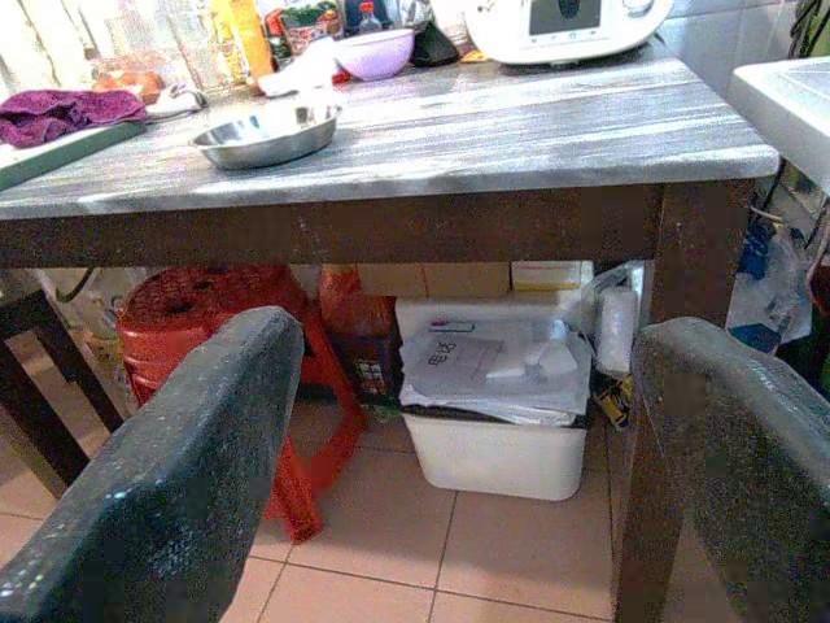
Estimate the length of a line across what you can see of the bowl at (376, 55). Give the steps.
Actual span ≈ 12.4 cm
Edge pixels: (339, 62), (412, 49)
Apparent span = sqrt((412 - 339)^2 + (62 - 49)^2) = 74 px
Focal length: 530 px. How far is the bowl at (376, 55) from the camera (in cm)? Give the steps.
Distance from the camera = focal length * actual span / apparent span = 530 * 12.4 / 74 = 88.8 cm
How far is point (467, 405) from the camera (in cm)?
86.0
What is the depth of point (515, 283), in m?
1.041
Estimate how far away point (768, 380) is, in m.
0.072
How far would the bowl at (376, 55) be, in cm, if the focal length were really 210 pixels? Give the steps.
Distance from the camera = focal length * actual span / apparent span = 210 * 12.4 / 74 = 35.2 cm
